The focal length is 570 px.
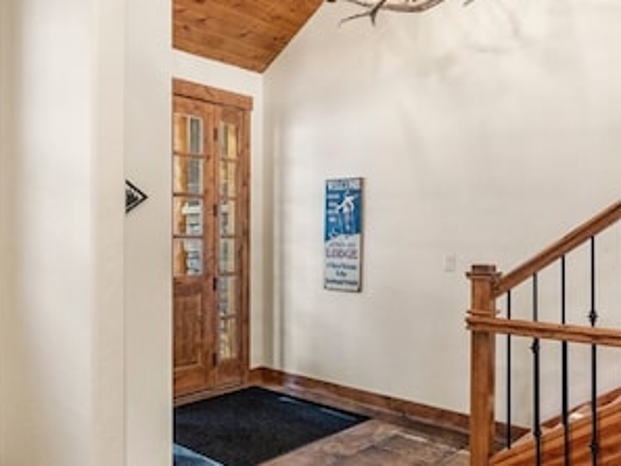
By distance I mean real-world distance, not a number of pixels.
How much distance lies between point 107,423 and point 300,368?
10.9 feet

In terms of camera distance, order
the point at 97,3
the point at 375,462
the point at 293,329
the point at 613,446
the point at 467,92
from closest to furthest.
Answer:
the point at 97,3 < the point at 613,446 < the point at 375,462 < the point at 467,92 < the point at 293,329

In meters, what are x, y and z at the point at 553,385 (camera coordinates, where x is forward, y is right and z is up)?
(3.74, 1.47, -0.95)

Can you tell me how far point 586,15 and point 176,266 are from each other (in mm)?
3229

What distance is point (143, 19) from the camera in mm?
2504

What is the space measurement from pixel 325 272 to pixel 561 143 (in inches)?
77.1

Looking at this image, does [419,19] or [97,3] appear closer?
[97,3]

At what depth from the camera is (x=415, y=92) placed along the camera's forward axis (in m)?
4.23

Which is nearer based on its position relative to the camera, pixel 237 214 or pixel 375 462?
pixel 375 462

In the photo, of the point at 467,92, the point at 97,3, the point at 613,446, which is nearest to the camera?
the point at 97,3

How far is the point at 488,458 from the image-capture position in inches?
115

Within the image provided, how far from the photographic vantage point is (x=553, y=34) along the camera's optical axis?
3.72m

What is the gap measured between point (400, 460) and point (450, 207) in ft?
5.62

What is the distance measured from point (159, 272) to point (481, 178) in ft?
7.64

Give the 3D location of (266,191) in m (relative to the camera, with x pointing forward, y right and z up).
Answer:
(5.13, -0.43, 0.38)

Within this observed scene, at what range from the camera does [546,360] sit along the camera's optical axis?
373 cm

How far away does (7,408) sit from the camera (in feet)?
6.54

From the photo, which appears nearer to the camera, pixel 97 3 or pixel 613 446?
pixel 97 3

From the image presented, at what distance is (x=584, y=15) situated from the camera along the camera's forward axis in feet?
11.9

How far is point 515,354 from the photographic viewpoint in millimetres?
3836

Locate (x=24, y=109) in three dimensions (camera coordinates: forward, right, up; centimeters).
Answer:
(189, -101, 44)

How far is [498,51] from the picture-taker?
12.8ft

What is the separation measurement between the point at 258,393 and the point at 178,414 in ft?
2.72
